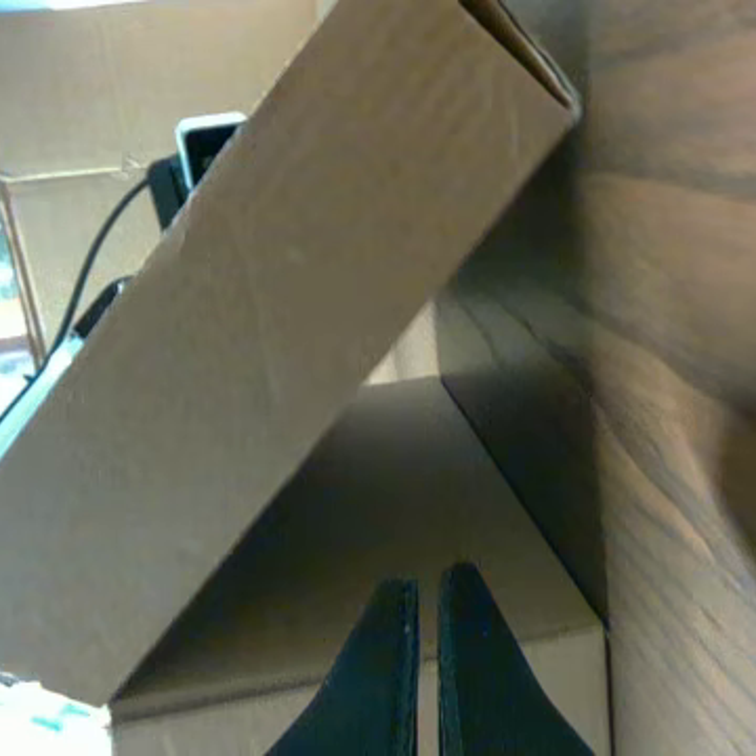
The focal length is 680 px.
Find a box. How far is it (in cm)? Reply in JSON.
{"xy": [412, 116], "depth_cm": 10.0}
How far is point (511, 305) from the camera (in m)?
0.166
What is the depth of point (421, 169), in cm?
10.3
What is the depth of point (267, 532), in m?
0.182
